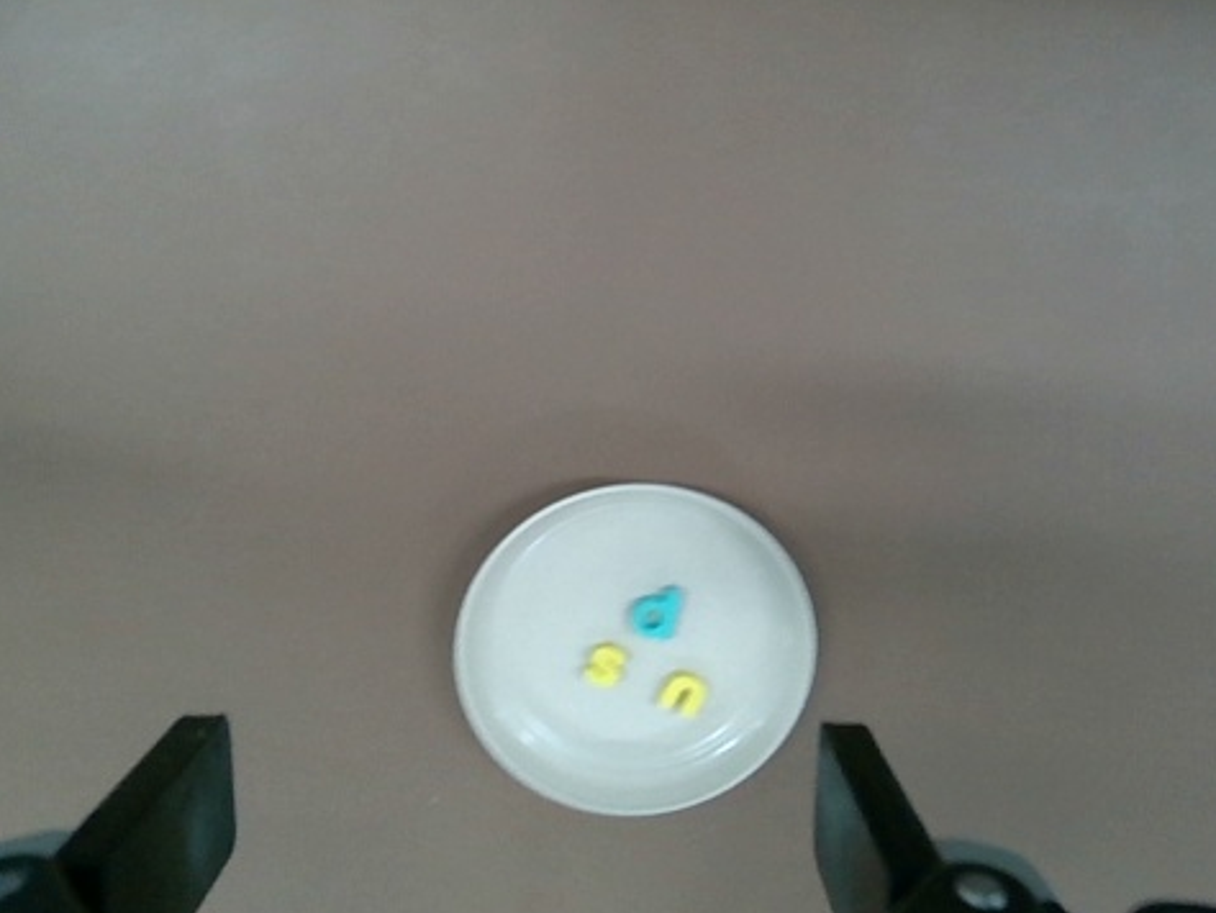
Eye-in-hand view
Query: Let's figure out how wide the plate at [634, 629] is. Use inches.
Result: It measures about 7.9 inches.
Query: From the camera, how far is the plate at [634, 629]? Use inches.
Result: It's about 22.2 inches away.
